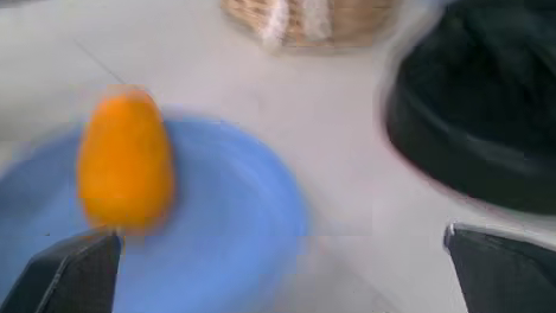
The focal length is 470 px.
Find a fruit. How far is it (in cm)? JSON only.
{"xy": [127, 181], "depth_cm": 25.9}
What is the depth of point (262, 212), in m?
0.287
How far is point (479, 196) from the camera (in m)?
0.307
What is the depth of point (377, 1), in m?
0.465
